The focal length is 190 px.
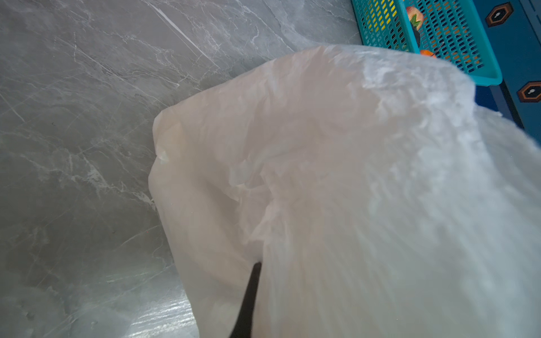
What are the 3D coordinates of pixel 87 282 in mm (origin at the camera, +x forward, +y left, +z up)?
(199, 187, -116)

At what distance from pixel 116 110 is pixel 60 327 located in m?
0.223

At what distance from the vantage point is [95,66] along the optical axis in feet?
0.810

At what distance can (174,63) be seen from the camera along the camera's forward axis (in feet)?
0.926

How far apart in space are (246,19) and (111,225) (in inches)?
14.39

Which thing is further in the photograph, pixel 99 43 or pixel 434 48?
pixel 434 48

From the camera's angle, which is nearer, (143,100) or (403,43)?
(143,100)

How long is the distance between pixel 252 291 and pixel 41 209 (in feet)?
0.874

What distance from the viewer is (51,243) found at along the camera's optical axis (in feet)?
0.645

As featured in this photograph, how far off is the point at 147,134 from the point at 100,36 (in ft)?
0.473

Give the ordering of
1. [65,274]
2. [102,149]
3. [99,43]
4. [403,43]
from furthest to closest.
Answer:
1. [403,43]
2. [99,43]
3. [102,149]
4. [65,274]

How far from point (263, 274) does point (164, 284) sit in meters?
0.209

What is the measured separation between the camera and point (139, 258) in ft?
0.715

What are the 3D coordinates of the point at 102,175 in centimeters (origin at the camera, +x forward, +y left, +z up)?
(22.4, 19.2, -1.1)

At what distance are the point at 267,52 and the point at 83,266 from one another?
1.245 ft

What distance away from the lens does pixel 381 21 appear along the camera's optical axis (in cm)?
37.7

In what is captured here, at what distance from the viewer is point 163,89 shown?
0.269 metres

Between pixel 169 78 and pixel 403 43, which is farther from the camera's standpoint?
pixel 403 43

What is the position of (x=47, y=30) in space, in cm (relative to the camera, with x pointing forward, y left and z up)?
(23.8, 27.4, 16.0)

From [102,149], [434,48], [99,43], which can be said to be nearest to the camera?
[102,149]

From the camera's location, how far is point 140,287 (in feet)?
0.697

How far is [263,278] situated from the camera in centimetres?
7.2

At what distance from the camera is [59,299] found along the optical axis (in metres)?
0.189
